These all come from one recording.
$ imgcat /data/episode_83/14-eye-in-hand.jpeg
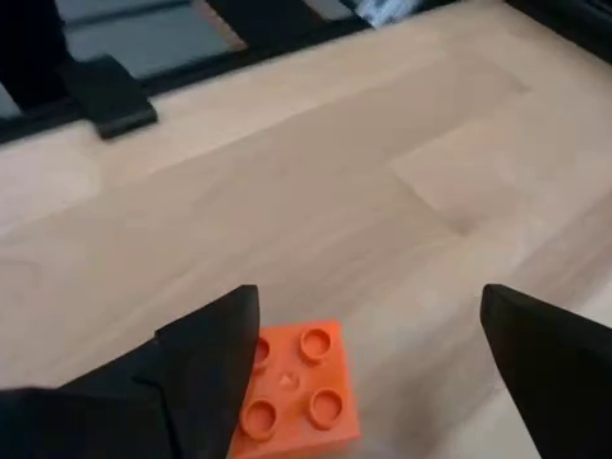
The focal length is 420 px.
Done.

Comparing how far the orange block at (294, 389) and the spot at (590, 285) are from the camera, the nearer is the orange block at (294, 389).
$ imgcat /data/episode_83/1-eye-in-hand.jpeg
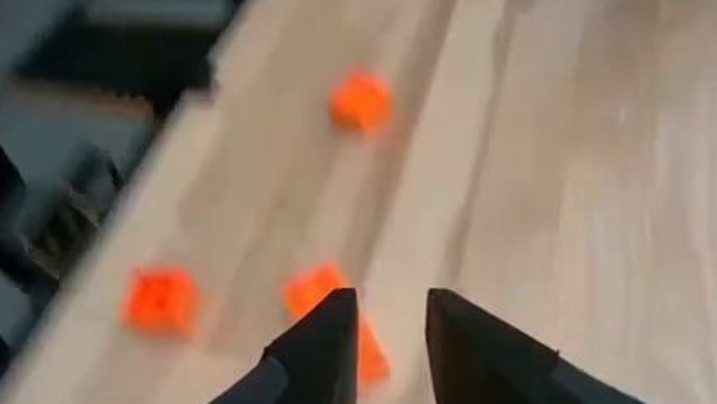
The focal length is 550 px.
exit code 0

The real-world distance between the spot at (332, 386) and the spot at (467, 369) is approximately 25 millimeters.
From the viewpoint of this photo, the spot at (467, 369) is 81 millimeters away.
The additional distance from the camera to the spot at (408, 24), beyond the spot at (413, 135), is 77 millimeters.
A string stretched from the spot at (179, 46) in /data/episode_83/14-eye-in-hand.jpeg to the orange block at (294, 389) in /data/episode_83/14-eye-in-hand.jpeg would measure 180 millimeters.
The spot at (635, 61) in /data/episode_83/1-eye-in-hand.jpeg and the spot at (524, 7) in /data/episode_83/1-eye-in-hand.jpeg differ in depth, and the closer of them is the spot at (635, 61) in /data/episode_83/1-eye-in-hand.jpeg.
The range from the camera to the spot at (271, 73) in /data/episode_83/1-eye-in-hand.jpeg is 447 millimeters.
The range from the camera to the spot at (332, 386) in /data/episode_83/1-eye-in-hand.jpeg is 65 millimeters.
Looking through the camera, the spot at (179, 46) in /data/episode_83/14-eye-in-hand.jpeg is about 210 millimeters away.
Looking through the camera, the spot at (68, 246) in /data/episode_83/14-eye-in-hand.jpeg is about 143 millimeters away.
